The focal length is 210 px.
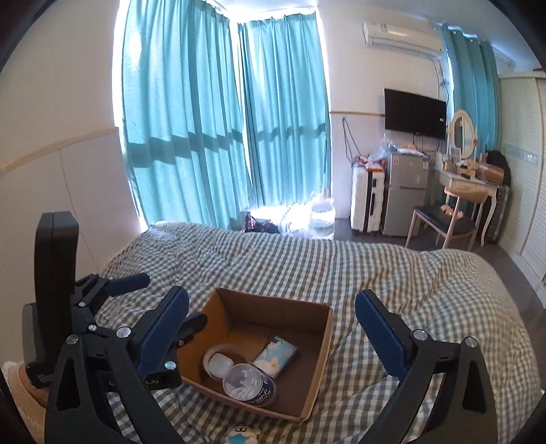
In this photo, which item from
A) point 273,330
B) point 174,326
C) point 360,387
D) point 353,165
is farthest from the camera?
point 353,165

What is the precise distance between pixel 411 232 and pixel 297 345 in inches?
61.57

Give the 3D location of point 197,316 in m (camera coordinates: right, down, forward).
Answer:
(-0.061, 0.070, 0.152)

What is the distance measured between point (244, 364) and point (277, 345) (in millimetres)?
94

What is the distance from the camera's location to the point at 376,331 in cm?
8.2

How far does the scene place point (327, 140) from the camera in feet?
6.745

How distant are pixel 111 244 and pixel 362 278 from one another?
982 mm

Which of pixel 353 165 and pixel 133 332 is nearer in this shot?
pixel 133 332

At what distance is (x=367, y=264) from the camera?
50.2cm

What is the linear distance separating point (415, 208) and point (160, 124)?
1.884 meters

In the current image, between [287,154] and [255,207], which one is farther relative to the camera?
[255,207]

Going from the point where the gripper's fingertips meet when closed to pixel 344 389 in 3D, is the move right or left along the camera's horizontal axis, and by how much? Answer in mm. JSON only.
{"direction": "right", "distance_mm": 115}

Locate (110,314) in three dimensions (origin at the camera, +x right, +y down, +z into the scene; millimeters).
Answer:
(-442, 230, 410)

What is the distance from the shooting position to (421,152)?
1.541 m

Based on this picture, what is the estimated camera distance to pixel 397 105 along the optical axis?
1.513 m

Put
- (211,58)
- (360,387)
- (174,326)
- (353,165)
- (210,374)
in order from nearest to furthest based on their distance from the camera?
1. (174,326)
2. (360,387)
3. (210,374)
4. (211,58)
5. (353,165)

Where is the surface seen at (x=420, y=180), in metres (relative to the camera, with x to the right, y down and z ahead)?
(1.334, -0.449, 1.530)

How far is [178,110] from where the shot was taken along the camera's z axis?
1.137m

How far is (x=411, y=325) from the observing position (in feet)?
1.076

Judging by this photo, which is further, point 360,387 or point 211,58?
point 211,58

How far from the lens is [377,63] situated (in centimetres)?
141.1

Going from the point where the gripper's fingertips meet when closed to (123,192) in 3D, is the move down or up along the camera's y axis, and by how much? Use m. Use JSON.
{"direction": "up", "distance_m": 0.213}

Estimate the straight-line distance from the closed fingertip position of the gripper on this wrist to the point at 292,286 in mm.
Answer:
382

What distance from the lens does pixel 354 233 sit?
198.3 centimetres

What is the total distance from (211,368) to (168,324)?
1.016 feet

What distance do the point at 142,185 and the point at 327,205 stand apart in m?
1.392

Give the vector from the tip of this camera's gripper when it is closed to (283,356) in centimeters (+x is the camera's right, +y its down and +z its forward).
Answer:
(1.7, 18.5, 19.1)
